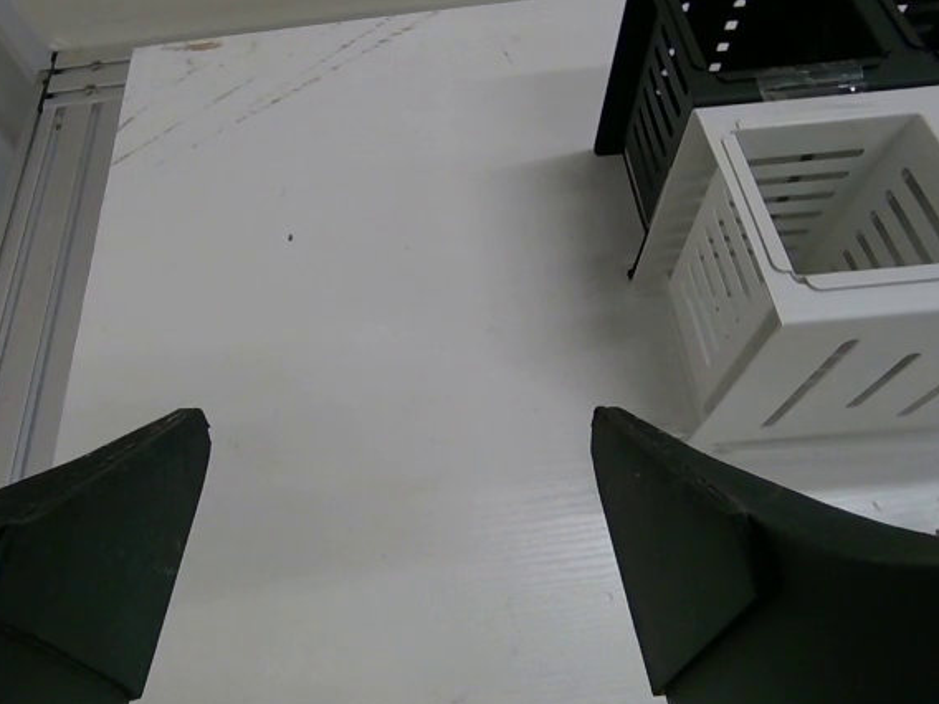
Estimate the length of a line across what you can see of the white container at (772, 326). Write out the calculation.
Real span ≈ 15.0 cm
Edges: (782, 103), (811, 437)
Span in pixels = √((811 - 782)² + (437 - 103)²) = 335 px
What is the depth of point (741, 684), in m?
0.082
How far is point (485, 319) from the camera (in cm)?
37.3
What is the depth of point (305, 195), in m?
0.428
